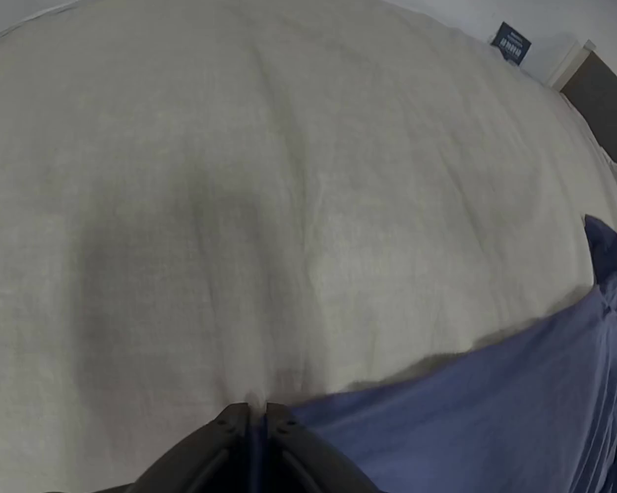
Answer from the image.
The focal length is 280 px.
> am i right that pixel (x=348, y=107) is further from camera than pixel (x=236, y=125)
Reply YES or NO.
YES
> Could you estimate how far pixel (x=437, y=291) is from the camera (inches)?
roughly 6.0 inches
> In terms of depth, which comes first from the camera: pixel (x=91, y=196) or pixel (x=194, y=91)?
pixel (x=91, y=196)
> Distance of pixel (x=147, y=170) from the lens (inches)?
roughly 5.5 inches
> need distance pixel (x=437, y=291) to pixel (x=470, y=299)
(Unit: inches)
roughly 1.1 inches
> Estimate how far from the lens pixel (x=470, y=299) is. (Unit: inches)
roughly 6.2 inches
